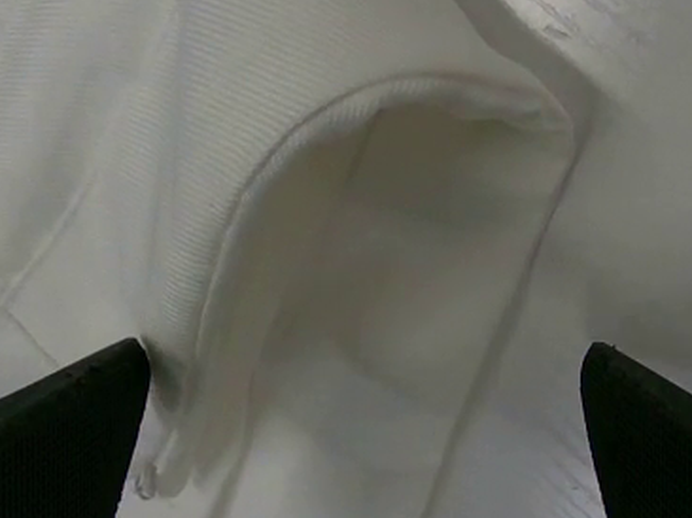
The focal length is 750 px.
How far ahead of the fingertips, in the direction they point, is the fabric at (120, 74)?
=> 35 mm along the approach axis.
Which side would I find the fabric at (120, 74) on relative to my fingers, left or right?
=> Hmm, left.
